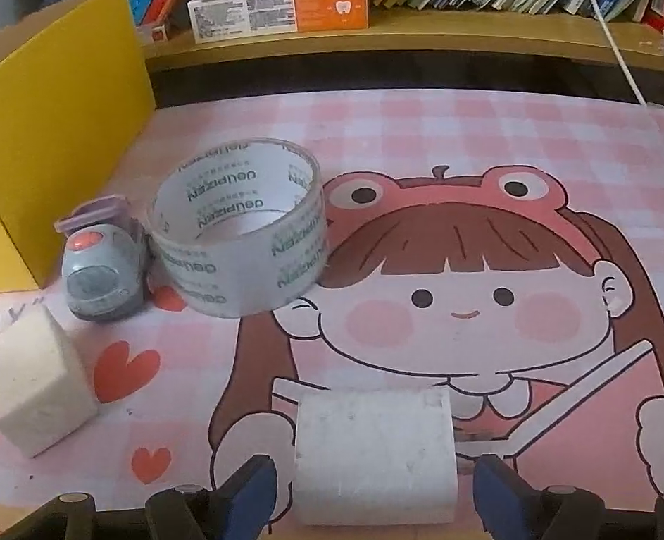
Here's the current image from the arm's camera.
[request] How far off is the spot at (x=424, y=118) from the spot at (x=68, y=236), in centimeters?
[reply] About 24.0 centimeters apart.
[request] In this image, which is closer: the spot at (x=424, y=118) or the white foam block seen at (x=374, y=456)?
[reply] The white foam block seen at (x=374, y=456), it seems.
[request] The spot at (x=289, y=332) is how far from the camera, in centimeters?
[reply] 22.6 centimeters from the camera.
[request] The spot at (x=21, y=350) from the white foam block seen at (x=374, y=456), distance, in centimeters?
[reply] The distance is about 15.6 centimeters.
[request] The spot at (x=430, y=99) and the spot at (x=427, y=491): distance, in centimeters?
[reply] Somewhere around 30.6 centimeters.
[request] What's the distance from my viewpoint to the spot at (x=68, y=236), in centimeters?
[reply] It's roughly 23.5 centimeters from the lens.
